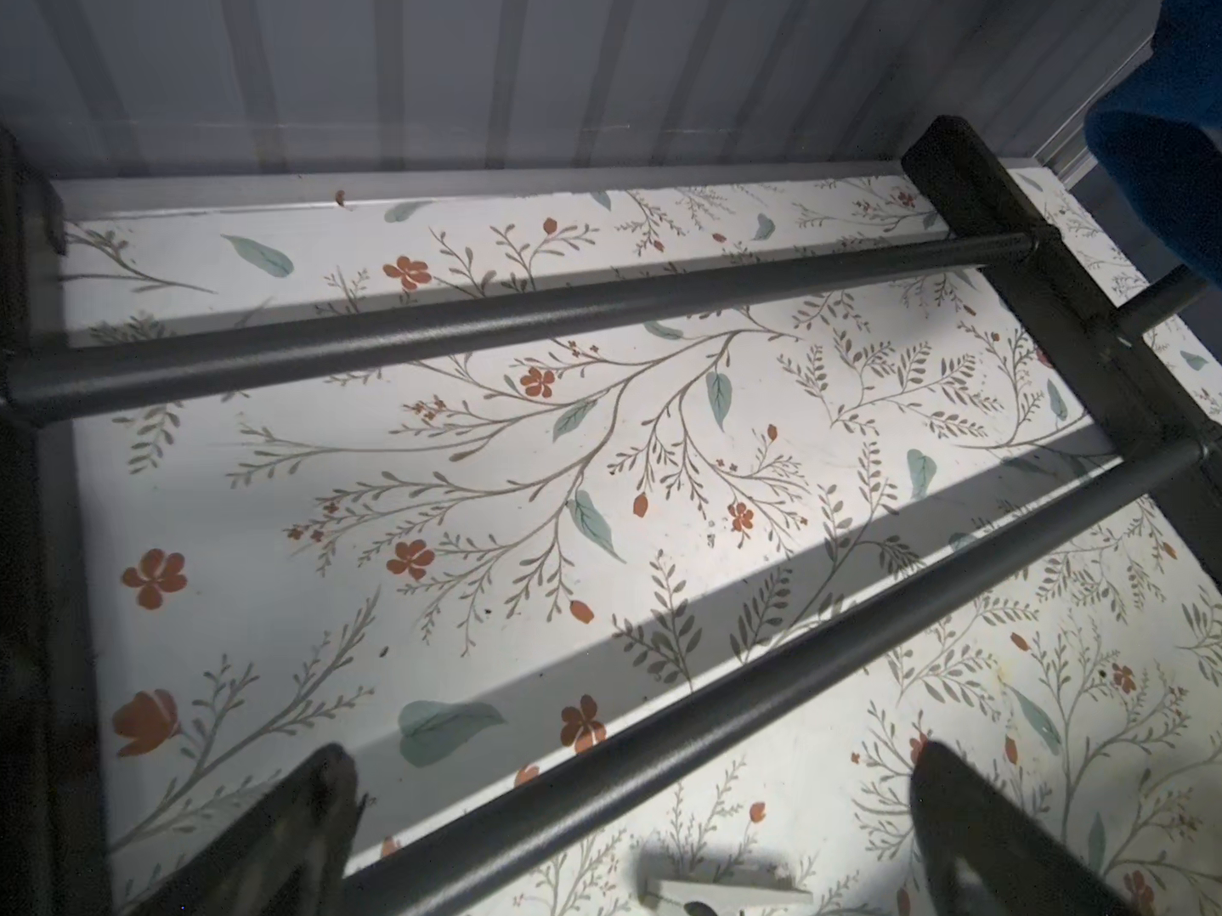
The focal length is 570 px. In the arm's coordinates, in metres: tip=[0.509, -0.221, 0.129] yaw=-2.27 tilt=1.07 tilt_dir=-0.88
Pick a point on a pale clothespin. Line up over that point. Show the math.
Pale clothespin: pixel (722, 905)
Spot straight below the gripper: (541, 797)
Gap right in the image ≈ 0.063 m
Gap up in the image ≈ -0.025 m
Image right, in the arm's axes = (cos(yaw), sin(yaw)) = (cos(-2.27), sin(-2.27)) = (-0.644, -0.765)
Image up, in the arm's axes = (-sin(yaw), cos(yaw)) = (0.765, -0.644)
Move = gap right * image right + gap up * image up = 0.063 * (-0.644, -0.765) + (-0.025) * (0.765, -0.644) = (-0.060, -0.032) m
Goal = tip + move = (0.509, -0.221) + (-0.060, -0.032) = (0.449, -0.253) m
Distance to move = sqrt((-0.060)^2 + (-0.032)^2) = 0.068 m
Already lined up (within 0.02 m)? 0.068 >= 0.02, so no
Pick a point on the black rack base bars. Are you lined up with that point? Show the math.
Black rack base bars: pixel (517, 325)
Spot straight below the gripper: (541, 797)
Gap right in the image ≈ -0.023 m
Gap up in the image ≈ 0.152 m
Image right, in the arm's axes = (cos(yaw), sin(yaw)) = (cos(-2.27), sin(-2.27)) = (-0.644, -0.765)
Image up, in the arm's axes = (-sin(yaw), cos(yaw)) = (0.765, -0.644)
Move = gap right * image right + gap up * image up = -0.023 * (-0.644, -0.765) + 0.152 * (0.765, -0.644) = (0.131, -0.080) m
Goal = tip + move = (0.509, -0.221) + (0.131, -0.080) = (0.640, -0.301) m
Distance to move = sqrt(0.131^2 + (-0.080)^2) = 0.153 m
Lined up (within 0.02 m)? 0.153 >= 0.02, so no
